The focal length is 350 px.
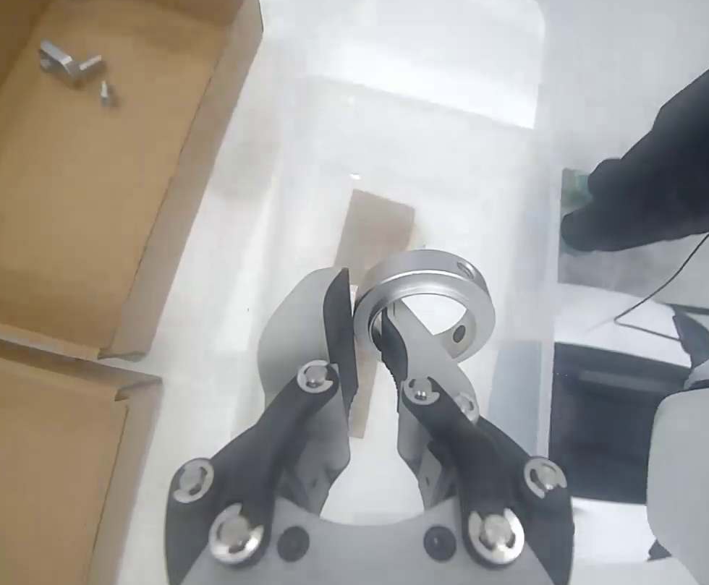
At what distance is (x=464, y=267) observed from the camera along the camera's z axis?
0.123 m

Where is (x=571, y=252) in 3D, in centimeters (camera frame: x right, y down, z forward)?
(74.1, -13.7, 113.2)

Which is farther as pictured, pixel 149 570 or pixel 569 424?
pixel 569 424

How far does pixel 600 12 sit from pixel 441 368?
2.068 m

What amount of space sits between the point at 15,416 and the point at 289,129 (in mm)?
327

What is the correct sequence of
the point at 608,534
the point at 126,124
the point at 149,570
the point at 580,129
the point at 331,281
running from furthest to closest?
the point at 580,129, the point at 608,534, the point at 126,124, the point at 149,570, the point at 331,281

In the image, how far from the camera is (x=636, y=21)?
1.403 metres

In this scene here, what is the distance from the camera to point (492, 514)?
2.34 inches

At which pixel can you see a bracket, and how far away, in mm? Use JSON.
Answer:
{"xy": [66, 62], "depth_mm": 285}

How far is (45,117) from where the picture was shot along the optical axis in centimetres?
29.7

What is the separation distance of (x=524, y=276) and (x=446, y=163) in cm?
13.5

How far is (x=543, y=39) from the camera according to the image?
376 millimetres

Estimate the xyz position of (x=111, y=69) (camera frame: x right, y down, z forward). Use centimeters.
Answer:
(-21.7, -19.9, 31.0)

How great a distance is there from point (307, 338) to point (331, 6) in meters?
0.395

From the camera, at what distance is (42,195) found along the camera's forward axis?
28.5 centimetres

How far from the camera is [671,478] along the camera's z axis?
10.49 inches

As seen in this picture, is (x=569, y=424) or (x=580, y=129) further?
(x=580, y=129)

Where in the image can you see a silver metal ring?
[446, 267]

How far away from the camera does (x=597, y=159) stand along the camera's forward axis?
123.5cm
